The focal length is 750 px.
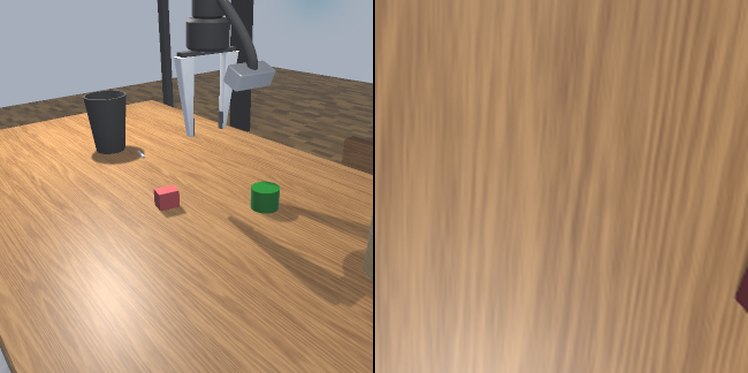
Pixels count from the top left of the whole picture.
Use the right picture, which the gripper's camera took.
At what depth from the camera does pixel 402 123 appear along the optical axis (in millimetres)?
170

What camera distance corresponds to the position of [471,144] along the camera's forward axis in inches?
6.84

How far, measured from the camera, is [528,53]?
17.0 centimetres

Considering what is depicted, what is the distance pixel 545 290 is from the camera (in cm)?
18.6
